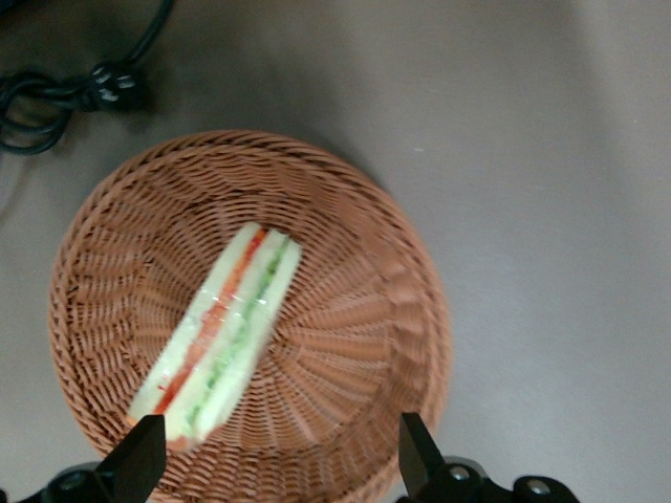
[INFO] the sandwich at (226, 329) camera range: 0.270 metres
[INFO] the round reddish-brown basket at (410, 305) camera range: 0.294 metres
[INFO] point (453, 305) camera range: 0.317 metres
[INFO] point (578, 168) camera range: 0.294 metres
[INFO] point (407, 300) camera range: 0.296 metres
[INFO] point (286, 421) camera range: 0.337 metres
